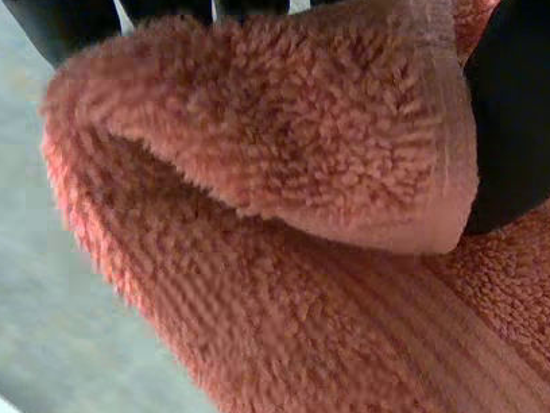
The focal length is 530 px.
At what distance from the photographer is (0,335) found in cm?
61.8

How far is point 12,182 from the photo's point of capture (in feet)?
1.990

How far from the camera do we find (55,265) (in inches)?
24.54

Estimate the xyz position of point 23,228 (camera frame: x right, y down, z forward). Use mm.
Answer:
(-276, 26, 613)

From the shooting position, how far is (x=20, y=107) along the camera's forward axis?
1.972 feet

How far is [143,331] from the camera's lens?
0.651 metres

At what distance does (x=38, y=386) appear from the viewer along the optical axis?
632mm

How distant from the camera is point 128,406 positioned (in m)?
0.656

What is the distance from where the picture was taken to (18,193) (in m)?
0.609

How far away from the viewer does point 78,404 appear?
643mm
